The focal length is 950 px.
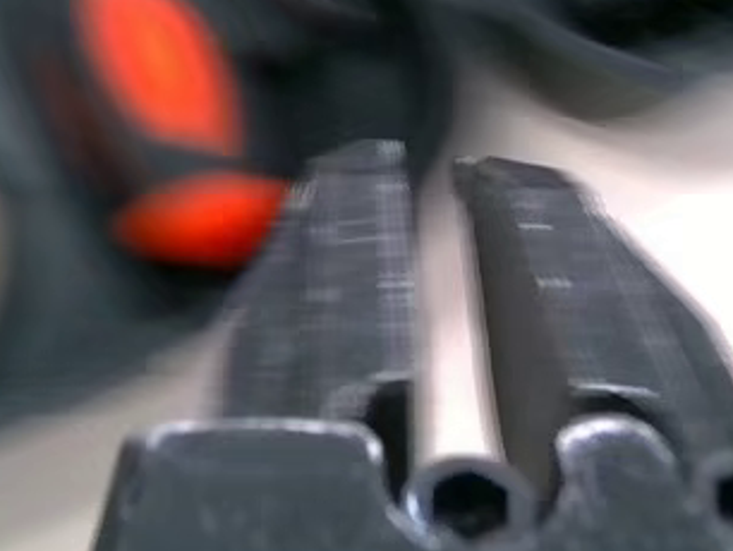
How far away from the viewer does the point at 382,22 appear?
15.3 cm

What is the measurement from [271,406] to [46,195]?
0.086 meters

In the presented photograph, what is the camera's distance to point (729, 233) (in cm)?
17.0

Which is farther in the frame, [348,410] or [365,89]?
[365,89]

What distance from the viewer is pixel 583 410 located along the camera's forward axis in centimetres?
6.7

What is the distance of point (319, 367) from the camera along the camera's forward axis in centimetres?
6.7

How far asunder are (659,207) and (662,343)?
10.6 cm

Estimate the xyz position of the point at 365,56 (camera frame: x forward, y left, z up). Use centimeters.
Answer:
(15.5, 0.0, 3.7)

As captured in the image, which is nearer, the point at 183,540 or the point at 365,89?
the point at 183,540

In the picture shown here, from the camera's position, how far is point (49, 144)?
142mm

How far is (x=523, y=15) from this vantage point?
148 millimetres

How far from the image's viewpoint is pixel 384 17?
0.501 ft

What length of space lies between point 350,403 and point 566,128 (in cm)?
11.9

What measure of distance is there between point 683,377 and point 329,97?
3.92 inches

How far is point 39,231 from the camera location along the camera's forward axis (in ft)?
0.451

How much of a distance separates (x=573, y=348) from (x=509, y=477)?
12 millimetres

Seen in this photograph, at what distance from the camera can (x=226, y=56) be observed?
15.0 centimetres

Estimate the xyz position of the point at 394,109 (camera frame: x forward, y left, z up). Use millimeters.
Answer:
(154, -5, 27)

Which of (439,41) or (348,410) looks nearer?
(348,410)

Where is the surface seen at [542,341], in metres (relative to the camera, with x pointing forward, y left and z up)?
(0.071, -0.013, -0.005)

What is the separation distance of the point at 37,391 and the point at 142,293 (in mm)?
19
